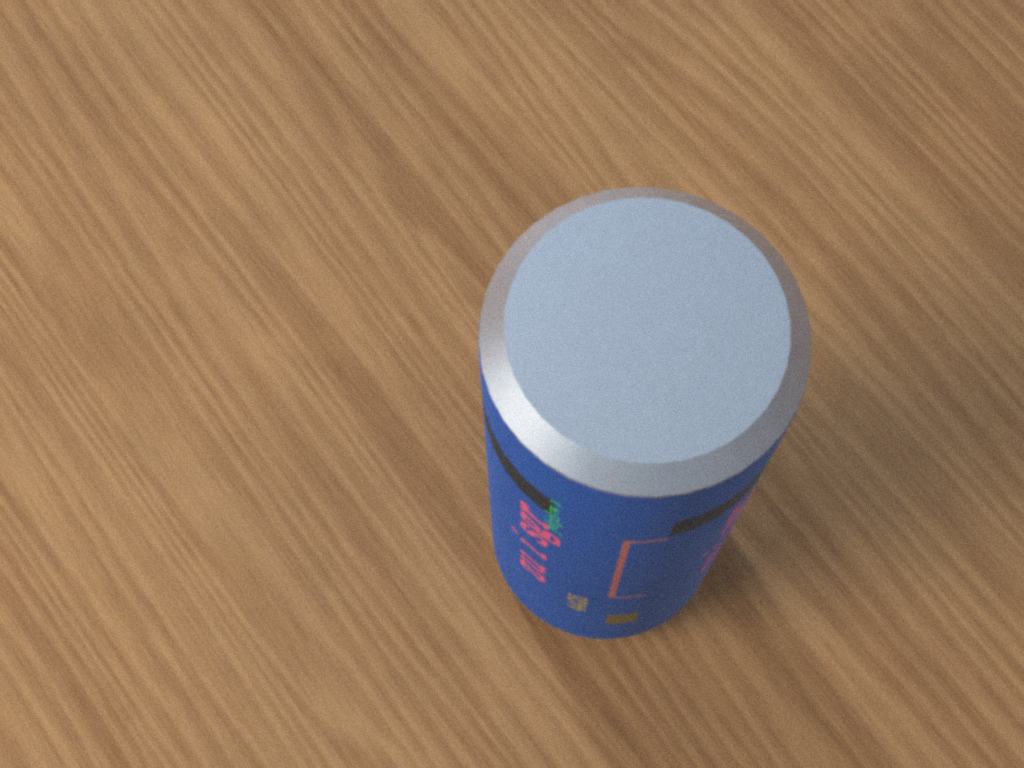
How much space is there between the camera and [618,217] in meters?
0.234

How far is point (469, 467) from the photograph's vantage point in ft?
1.179

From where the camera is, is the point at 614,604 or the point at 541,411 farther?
the point at 614,604

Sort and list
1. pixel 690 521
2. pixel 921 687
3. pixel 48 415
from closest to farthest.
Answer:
pixel 690 521
pixel 921 687
pixel 48 415

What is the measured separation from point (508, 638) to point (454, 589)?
0.058 feet

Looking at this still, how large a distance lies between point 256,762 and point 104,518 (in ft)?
0.233

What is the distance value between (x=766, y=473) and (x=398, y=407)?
3.66 inches

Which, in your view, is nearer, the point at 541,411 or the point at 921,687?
the point at 541,411

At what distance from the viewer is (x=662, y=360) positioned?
0.225 meters

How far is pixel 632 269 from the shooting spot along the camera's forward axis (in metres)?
0.231

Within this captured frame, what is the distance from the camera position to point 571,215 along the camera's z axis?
0.768ft

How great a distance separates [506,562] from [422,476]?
0.145 feet

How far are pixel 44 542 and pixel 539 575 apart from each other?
0.430ft

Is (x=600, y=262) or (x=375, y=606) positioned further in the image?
(x=375, y=606)

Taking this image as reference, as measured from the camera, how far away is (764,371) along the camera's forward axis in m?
0.225

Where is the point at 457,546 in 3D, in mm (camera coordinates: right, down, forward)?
(-13, 39, 353)

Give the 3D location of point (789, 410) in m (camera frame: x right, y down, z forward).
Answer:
(0.043, 0.004, 0.226)

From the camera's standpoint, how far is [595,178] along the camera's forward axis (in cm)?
38.6

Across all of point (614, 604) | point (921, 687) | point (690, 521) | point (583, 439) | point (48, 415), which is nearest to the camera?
point (583, 439)

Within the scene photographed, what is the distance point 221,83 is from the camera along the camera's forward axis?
15.62 inches

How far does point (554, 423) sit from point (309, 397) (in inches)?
6.10

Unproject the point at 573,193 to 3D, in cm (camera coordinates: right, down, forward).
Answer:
(1.6, -5.1, 38.5)

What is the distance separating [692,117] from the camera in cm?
39.3
